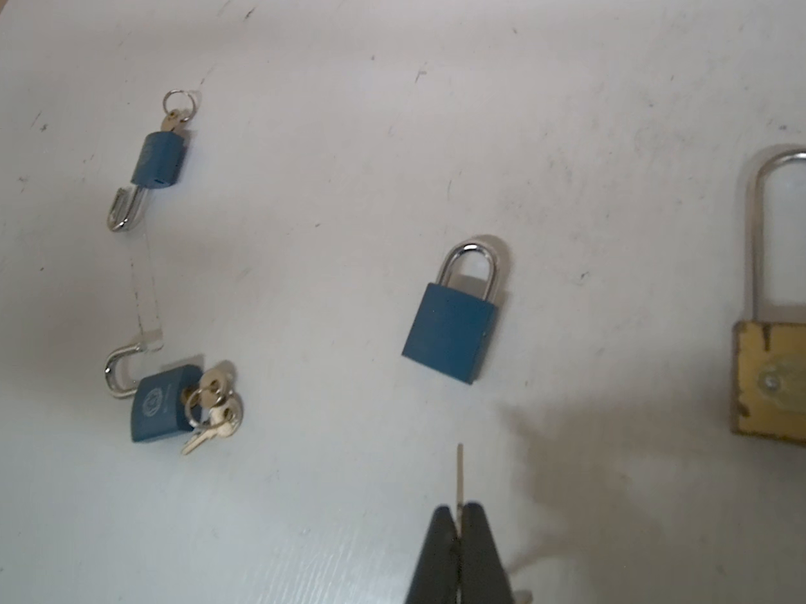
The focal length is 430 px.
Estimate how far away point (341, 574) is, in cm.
13.5
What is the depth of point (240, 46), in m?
0.234
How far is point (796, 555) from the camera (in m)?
0.100
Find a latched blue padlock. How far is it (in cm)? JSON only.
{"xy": [451, 330], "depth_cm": 13.5}
